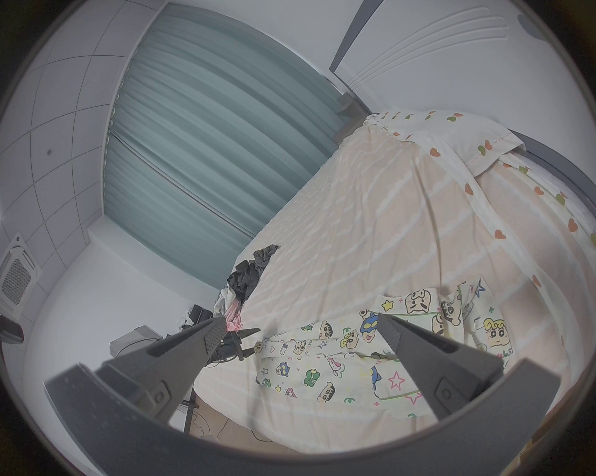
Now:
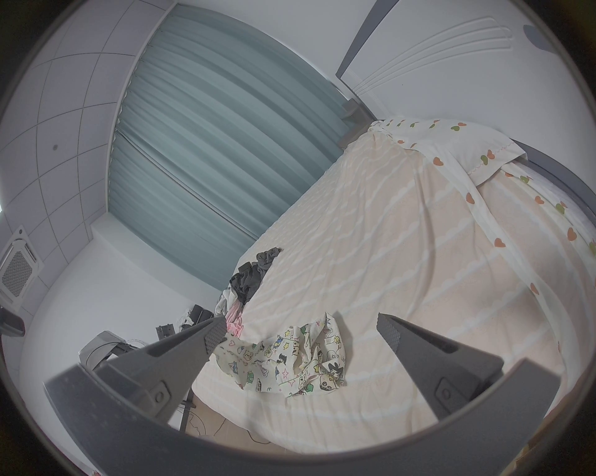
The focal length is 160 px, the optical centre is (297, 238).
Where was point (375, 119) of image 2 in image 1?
[370, 113]
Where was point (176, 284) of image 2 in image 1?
[174, 285]
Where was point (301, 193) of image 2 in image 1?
[298, 189]
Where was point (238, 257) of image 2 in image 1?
[235, 255]
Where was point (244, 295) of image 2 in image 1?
[242, 293]
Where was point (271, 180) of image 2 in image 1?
[267, 177]
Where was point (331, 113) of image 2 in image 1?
[325, 108]
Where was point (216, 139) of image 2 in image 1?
[210, 137]
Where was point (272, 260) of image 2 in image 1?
[269, 257]
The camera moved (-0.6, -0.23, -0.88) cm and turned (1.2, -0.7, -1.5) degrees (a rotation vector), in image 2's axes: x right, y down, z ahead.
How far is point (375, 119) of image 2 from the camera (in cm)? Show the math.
Same point in image 1: (370, 113)
Lens distortion: too large to triangulate
Depth ≈ 90.8 cm
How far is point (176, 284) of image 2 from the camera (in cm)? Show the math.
Same point in image 1: (174, 285)
Lens distortion: too large to triangulate
Depth ≈ 228.1 cm
